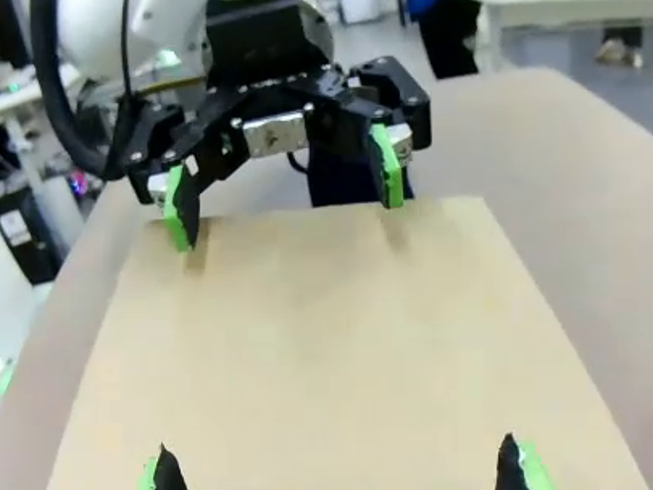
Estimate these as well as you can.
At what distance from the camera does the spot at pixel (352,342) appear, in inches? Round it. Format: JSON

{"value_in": 8}

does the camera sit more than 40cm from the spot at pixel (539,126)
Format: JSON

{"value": true}

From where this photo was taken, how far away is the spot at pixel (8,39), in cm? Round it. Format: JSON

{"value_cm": 486}

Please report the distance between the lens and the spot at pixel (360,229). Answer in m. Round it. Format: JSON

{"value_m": 0.28}

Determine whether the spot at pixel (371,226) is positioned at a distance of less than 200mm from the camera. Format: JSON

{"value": false}

